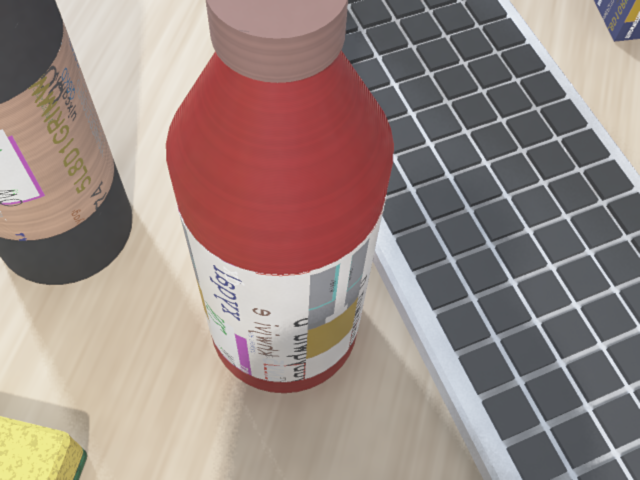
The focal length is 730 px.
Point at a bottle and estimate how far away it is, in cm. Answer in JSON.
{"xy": [280, 189], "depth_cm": 17.6}
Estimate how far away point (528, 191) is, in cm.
32.6
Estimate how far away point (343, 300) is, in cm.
23.3
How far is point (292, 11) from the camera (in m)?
0.148
